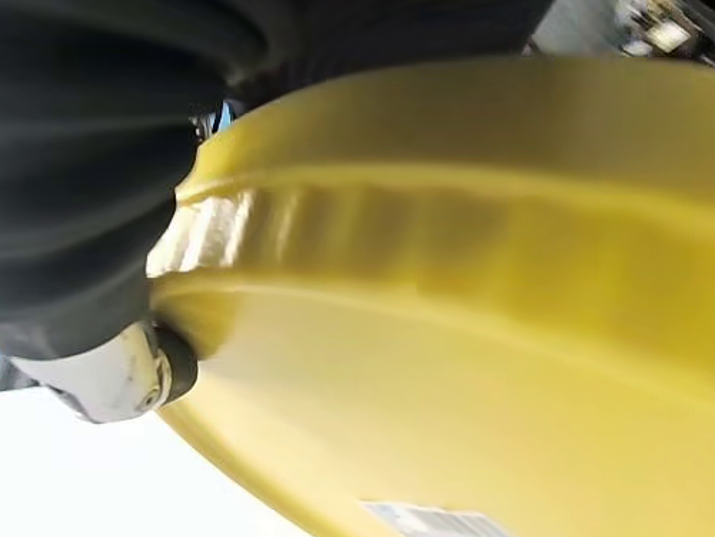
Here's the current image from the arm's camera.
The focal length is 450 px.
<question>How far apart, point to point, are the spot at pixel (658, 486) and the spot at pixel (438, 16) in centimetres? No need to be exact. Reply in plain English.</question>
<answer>Looks like 8 cm.</answer>
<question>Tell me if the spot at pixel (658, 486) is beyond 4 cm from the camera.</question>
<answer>Yep.</answer>
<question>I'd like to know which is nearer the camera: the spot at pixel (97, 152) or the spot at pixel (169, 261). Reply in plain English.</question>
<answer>The spot at pixel (97, 152) is in front.</answer>
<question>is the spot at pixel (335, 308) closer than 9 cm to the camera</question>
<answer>Yep.</answer>
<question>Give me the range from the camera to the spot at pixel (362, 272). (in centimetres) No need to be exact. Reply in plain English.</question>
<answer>The depth is 6 cm.</answer>
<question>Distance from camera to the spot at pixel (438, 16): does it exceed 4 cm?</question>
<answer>Yep.</answer>
